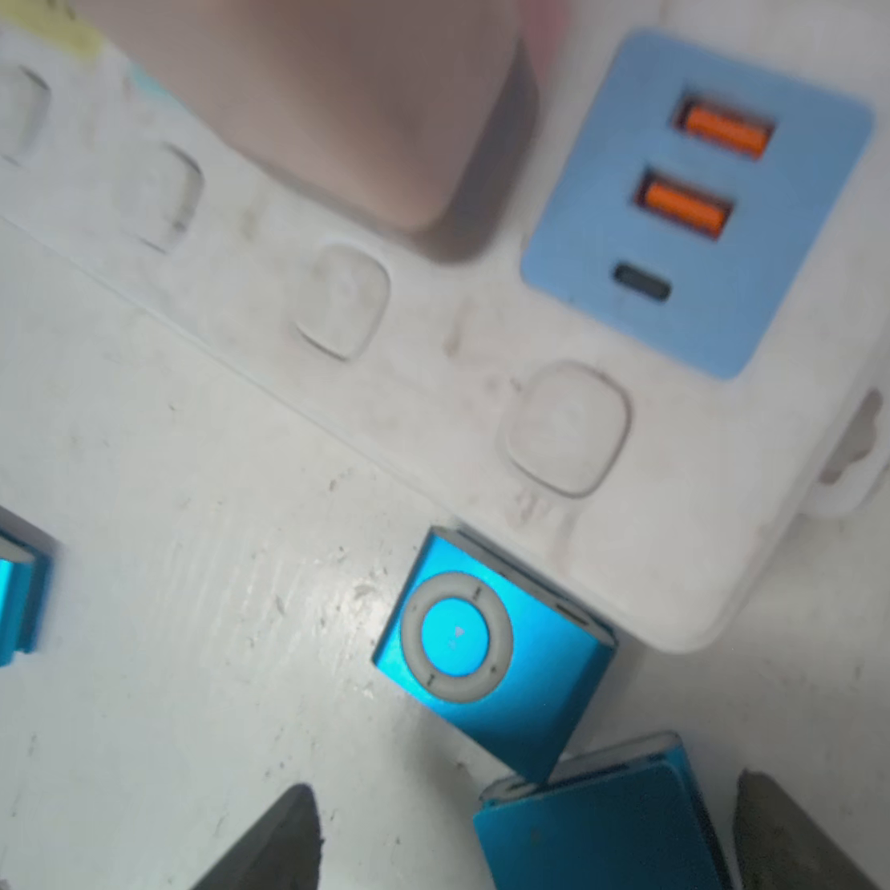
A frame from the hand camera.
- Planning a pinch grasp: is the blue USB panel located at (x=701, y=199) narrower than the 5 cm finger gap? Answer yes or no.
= Yes
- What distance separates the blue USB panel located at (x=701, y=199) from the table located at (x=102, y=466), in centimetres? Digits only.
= 14.7
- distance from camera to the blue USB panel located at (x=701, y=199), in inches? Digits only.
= 2.9
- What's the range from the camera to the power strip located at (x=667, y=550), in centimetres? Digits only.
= 7.4
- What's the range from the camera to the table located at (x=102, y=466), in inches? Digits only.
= 5.4
